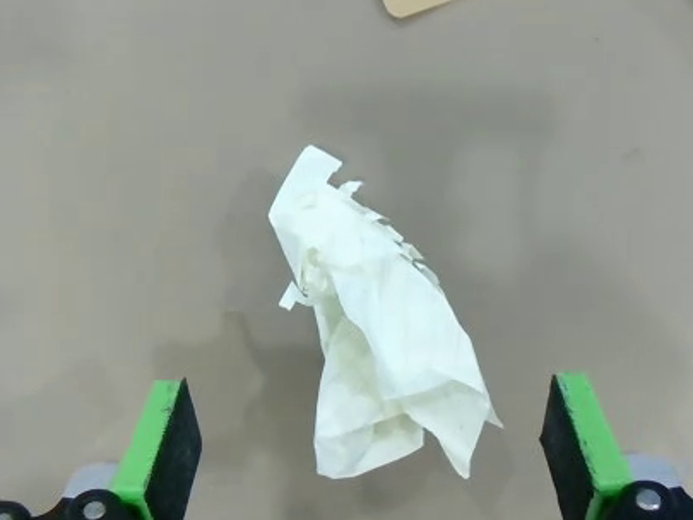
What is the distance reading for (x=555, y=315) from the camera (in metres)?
0.19

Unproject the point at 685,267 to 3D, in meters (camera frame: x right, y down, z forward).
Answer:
(0.109, 0.004, 0.181)

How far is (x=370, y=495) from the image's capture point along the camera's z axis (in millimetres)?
194

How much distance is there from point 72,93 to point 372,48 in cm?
10.7

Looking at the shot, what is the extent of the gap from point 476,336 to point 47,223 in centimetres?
15.1

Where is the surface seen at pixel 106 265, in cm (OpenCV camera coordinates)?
(-8.1, 0.3, 20.1)

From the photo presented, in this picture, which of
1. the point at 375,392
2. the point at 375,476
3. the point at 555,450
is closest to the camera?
the point at 555,450

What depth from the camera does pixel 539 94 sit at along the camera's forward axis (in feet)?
0.60

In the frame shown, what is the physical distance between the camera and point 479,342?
0.19 m

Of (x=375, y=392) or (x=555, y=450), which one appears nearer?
(x=555, y=450)

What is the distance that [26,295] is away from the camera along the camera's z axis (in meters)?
0.20

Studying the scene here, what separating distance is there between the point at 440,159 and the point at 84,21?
13.6 cm

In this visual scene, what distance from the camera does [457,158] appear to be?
0.19m

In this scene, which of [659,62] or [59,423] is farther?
[59,423]

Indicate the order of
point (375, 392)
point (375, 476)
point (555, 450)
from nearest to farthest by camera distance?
point (555, 450) < point (375, 392) < point (375, 476)

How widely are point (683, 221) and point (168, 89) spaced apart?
0.17 meters

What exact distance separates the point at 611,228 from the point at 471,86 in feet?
0.21

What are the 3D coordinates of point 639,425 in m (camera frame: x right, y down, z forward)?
(0.095, 0.055, 0.184)

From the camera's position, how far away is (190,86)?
19.6 centimetres

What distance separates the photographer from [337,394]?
0.557ft

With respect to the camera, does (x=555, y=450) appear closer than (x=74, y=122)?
Yes

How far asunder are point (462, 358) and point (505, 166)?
63 mm

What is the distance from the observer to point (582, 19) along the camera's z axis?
0.18 metres
